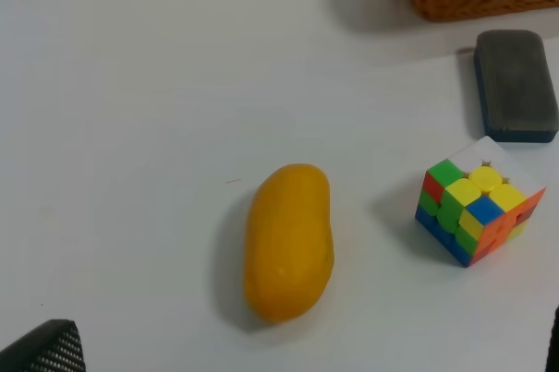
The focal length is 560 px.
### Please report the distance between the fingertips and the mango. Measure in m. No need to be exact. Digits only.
0.19

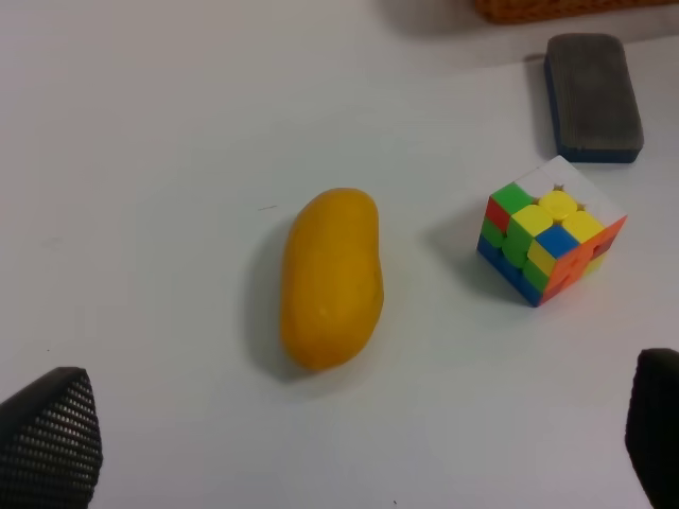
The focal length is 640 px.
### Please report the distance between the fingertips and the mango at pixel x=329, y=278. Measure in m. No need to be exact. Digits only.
0.17

